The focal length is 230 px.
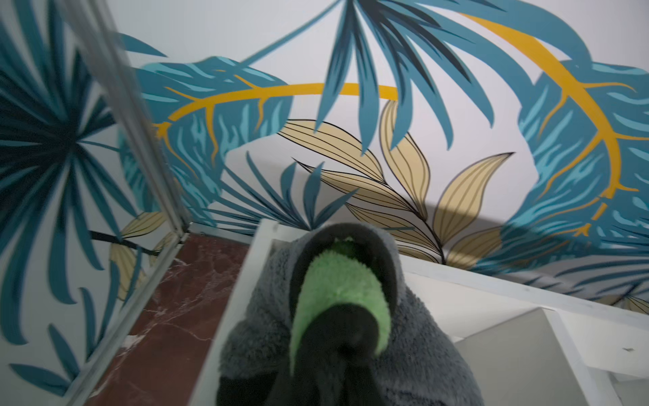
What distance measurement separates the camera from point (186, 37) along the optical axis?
0.288 metres

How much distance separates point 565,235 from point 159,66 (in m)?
0.741

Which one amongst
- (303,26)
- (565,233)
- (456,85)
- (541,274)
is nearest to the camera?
(303,26)

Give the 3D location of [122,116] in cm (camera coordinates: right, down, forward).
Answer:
(-30.4, -12.1, 34.2)

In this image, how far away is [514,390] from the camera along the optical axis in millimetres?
162

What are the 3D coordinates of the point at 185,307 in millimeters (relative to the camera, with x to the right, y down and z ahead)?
(-263, 187, 430)

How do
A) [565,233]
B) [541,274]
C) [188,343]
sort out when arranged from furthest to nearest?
[541,274], [565,233], [188,343]

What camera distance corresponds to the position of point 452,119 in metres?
0.317

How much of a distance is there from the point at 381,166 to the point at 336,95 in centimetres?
13.4

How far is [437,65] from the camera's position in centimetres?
27.5

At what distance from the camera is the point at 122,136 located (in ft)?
1.200

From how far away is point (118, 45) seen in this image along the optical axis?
11.68 inches

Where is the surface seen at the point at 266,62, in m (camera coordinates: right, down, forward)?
(-0.074, -0.170, 0.296)

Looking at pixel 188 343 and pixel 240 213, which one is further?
pixel 240 213

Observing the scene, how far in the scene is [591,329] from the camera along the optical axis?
0.554 feet

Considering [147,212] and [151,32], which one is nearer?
[151,32]

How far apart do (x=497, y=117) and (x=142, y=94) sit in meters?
0.517

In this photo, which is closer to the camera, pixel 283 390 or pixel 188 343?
pixel 283 390

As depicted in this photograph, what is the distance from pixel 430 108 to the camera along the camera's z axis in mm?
309

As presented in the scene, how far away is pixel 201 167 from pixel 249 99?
180 mm

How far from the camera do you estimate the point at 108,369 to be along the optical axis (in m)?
0.357

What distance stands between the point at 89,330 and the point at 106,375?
8.3 cm

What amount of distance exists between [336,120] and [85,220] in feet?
1.308
